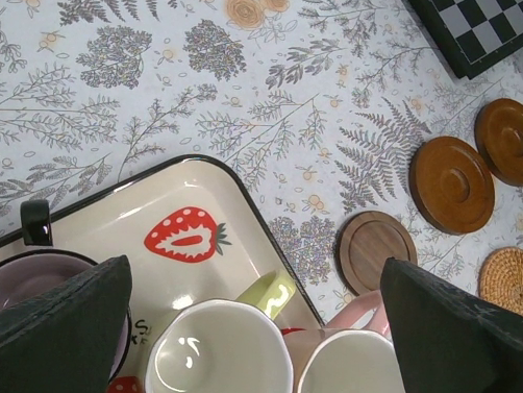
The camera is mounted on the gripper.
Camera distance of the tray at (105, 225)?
Approximately 345 millimetres.
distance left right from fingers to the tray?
119 millimetres left.
